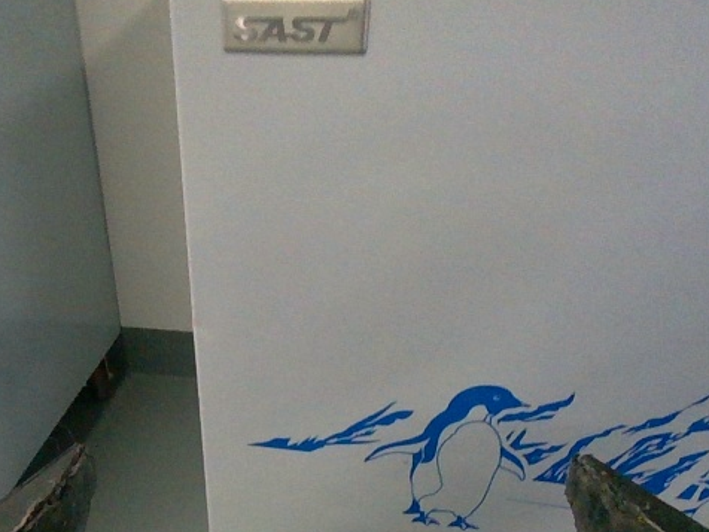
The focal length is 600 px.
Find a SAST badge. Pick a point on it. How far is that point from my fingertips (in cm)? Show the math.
Where the fingertips would meet: pixel (328, 471), depth ≈ 10.2 cm
SAST badge: pixel (294, 24), depth ≈ 28.1 cm
Forward = object depth - fingertip depth = 28.1 - 10.2 = 17.9 cm
Right of the fingertips ≈ -0.1 cm
Down from the fingertips ≈ -17.4 cm
Total distance = √(forward² + right² + down²) = √(17.9² + (-0.1)² + (-17.4)²) = 25.0 cm
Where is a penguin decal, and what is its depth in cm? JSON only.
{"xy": [463, 458], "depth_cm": 40.0}
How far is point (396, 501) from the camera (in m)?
0.431
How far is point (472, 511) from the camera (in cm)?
42.3
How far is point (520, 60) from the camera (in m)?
0.273
